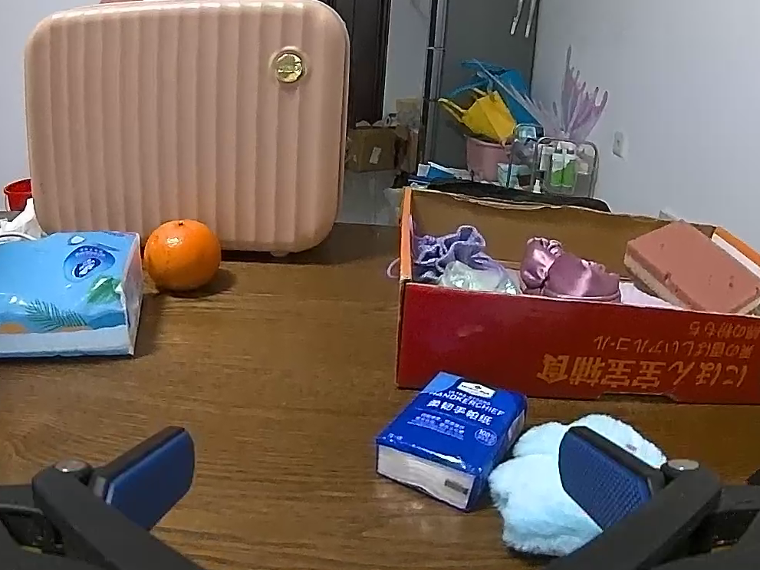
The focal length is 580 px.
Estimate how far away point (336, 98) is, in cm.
46.6
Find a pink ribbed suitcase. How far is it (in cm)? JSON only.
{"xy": [199, 101], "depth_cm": 45.1}
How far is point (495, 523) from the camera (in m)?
0.25
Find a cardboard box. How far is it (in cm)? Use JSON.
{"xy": [541, 347], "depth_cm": 32.8}
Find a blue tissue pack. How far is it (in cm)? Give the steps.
Position in the image: (459, 426)
Edges: (401, 413), (503, 457)
Size in the image = sqrt((503 - 401)^2 + (457 - 413)^2) = 111 px
Physical size: about 5.5 cm
Distance from the camera = focal length * physical size / size in the image = 580 * 5.5 / 111 = 28.7 cm
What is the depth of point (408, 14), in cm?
431.5
